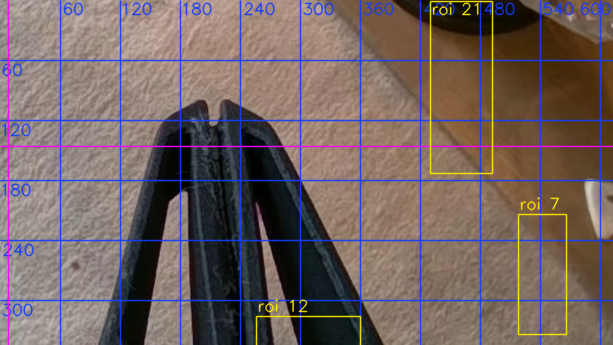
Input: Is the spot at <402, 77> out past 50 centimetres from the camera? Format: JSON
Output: {"estimate": true}
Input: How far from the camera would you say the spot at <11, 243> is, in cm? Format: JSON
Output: {"estimate_cm": 64.1}
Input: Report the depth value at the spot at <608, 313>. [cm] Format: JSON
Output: {"estimate_cm": 75.9}
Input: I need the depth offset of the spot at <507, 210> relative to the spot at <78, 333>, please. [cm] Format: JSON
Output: {"estimate_cm": 10.4}
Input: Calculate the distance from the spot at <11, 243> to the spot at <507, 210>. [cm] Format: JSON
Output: {"estimate_cm": 44.5}
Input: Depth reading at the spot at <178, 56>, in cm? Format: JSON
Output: {"estimate_cm": 70.2}
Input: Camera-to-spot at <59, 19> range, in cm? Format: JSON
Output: {"estimate_cm": 68.1}
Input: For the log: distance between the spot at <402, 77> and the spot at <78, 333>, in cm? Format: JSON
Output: {"estimate_cm": 37.5}
